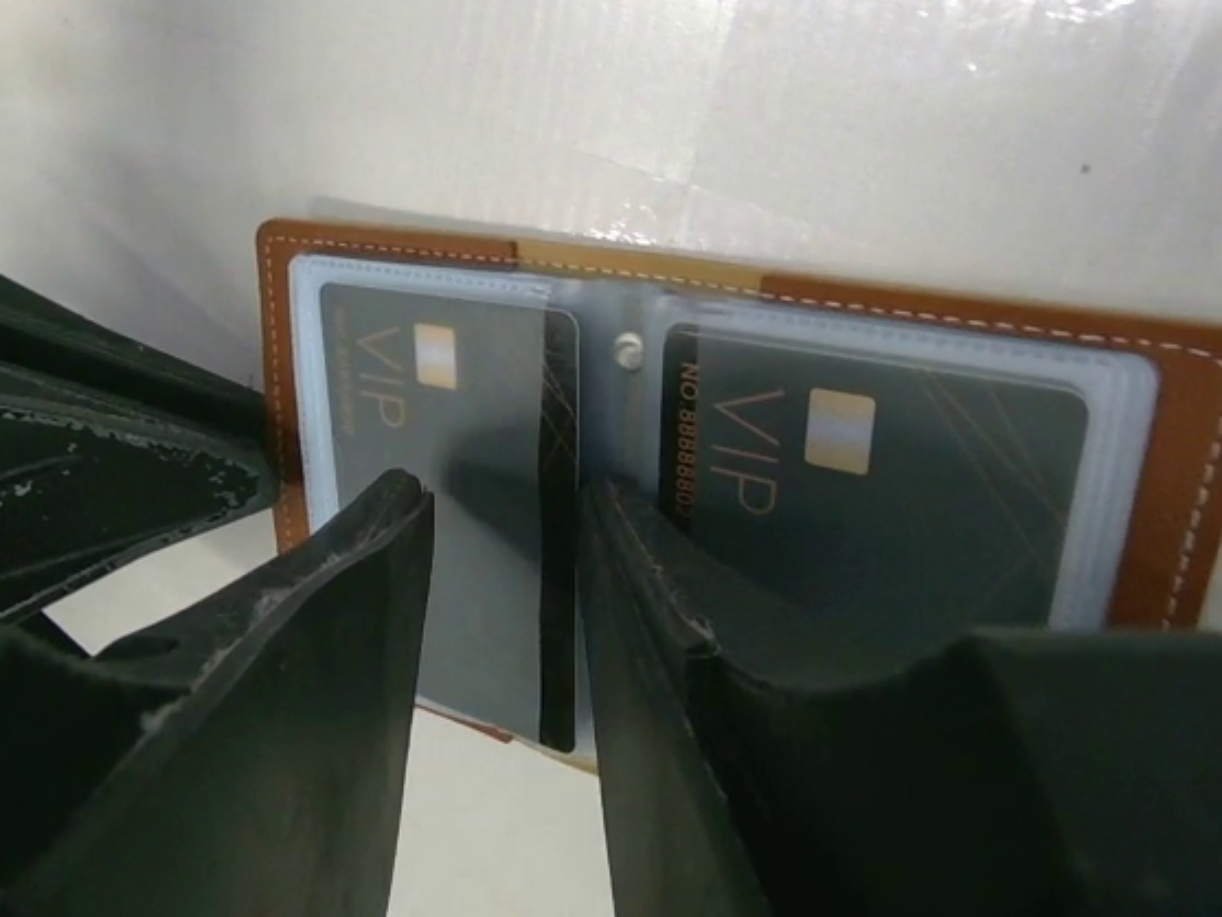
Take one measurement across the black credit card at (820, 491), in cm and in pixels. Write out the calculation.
True span ≈ 5.5 cm
Endpoints: (661, 466), (1064, 531)
Apparent span = √((1064 − 661)² + (531 − 466)²) = 408 px
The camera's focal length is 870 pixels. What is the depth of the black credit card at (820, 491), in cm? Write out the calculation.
Depth = focal length × true span ÷ apparent span = 870 × 5.5 ÷ 408 = 11.7 cm
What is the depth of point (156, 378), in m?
0.172
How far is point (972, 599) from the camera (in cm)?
11.8
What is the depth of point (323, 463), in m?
0.176
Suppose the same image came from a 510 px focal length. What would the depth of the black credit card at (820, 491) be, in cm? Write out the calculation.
Depth = focal length × true span ÷ apparent span = 510 × 5.5 ÷ 408 = 6.9 cm
